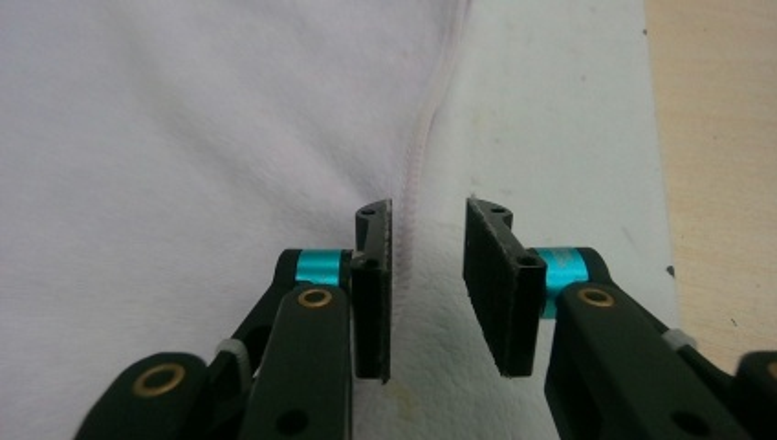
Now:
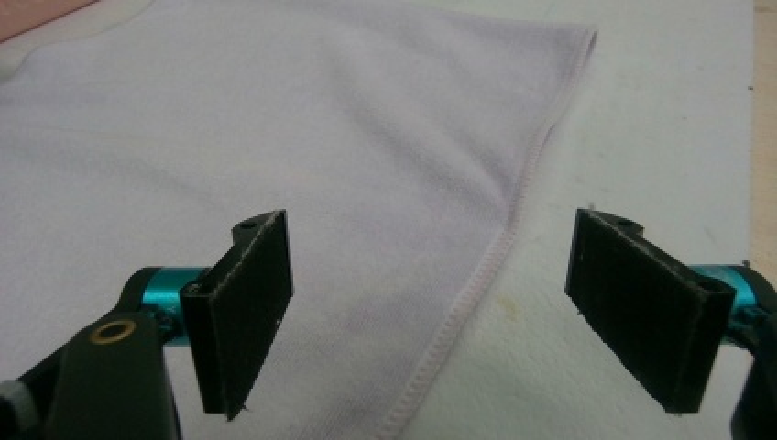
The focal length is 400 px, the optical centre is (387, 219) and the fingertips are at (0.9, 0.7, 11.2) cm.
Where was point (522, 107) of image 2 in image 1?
[395, 85]
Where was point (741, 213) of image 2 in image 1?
[657, 201]
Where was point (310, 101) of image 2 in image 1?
[98, 105]
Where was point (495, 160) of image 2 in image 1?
[368, 176]
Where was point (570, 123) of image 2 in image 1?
[458, 98]
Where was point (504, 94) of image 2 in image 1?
[371, 66]
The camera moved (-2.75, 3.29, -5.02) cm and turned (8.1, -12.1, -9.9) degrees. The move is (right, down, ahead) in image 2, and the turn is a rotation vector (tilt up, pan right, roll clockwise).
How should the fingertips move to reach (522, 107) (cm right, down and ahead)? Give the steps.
In image 1: (395, 85)
Lens distortion: small
Without the rotation = (395, 85) rotated by (-8.1, 12.1, 9.9) degrees = (497, 153)
Disparity in y = 153 − 107 = 46 px
Pixels from centre = 153 − 219 = -66 px
Depth = (focal length × move down − pixels from centre × move ahead) ÷ disparity = (400 × 3.29 − (-66) × (-5.02)) ÷ 46 = (1316 − 331.32) ÷ 46 = 984.68 ÷ 46 = 21.4 cm
Right of the camera = (x − centre x) × depth ÷ focal length = (522 − 387) × 21.4 ÷ 400 = 7.2 cm
Down from the camera = (y − centre y) × depth ÷ focal length = (107 − 219) × 21.4 ÷ 400 = -6.0 cm
From the fingertips = (right, down, depth) − fingertips = (7.2, -6.0, 21.4) − (0.9, 0.7, 11.2) = (6.3, -6.7, 10.2) cm
Would the fingertips close on that exact spot? no
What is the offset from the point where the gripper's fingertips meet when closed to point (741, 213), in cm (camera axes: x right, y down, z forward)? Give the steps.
In image 1: (657, 201)
Lens distortion: small
Without the rotation = (657, 201) rotated by (-8.1, 12.1, 9.9) degrees = (801, 325)
Disparity in y = 325 − 213 = 112 px
Pixels from centre = 325 − 219 = 106 px
Depth = (focal length × move down − pixels from centre × move ahead) ÷ disparity = (400 × 3.29 − 106 × (-5.02)) ÷ 112 = (1316 − (-532.12)) ÷ 112 = 1848.12 ÷ 112 = 16.5 cm
Right of the camera = (x − centre x) × depth ÷ focal length = (741 − 387) × 16.5 ÷ 400 = 14.6 cm
Down from the camera = (y − centre y) × depth ÷ focal length = (213 − 219) × 16.5 ÷ 400 = -0.2 cm
From the fingertips = (right, down, depth) − fingertips = (14.6, -0.2, 16.5) − (0.9, 0.7, 11.2) = (13.7, -0.9, 5.3) cm
Would the fingertips close on that exact spot? no
